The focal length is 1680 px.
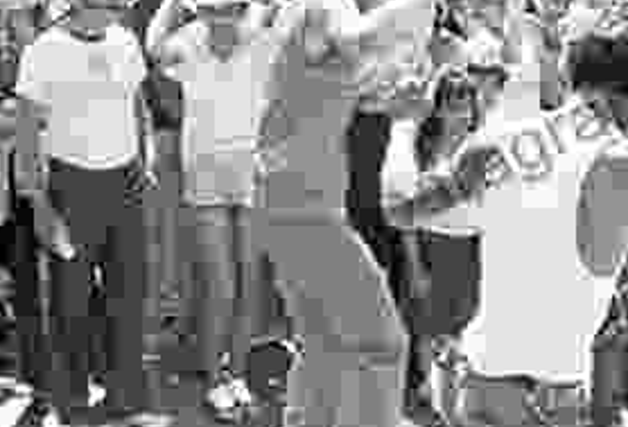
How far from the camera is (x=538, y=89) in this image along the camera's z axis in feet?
21.5

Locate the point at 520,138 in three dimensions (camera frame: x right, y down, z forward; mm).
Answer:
(453, -163, 3661)

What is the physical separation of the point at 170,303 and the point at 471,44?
2344 millimetres

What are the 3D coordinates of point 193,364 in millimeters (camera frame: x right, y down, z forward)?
(-541, 679, 7572)

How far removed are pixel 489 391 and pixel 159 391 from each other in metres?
3.61

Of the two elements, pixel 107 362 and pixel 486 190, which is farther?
pixel 107 362

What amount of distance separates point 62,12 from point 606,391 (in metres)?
2.72

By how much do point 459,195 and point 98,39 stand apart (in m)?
3.12

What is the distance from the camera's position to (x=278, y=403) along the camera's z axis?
23.4 ft

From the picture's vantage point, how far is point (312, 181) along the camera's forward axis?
5.10 m

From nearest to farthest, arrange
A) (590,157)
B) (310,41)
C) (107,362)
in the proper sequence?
(590,157) → (310,41) → (107,362)

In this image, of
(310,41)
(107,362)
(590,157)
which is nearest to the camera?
(590,157)

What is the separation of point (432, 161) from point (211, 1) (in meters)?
1.24

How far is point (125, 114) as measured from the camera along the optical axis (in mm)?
6591

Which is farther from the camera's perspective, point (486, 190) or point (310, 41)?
point (310, 41)

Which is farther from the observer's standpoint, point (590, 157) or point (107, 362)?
point (107, 362)

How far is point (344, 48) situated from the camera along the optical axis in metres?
4.80

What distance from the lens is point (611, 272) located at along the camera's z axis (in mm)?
3562

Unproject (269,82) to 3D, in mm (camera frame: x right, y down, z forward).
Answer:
(-136, -407, 5217)

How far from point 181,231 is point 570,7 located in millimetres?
2037

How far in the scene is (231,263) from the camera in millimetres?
7082

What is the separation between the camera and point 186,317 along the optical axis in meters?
7.49

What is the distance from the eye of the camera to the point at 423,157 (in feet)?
20.9
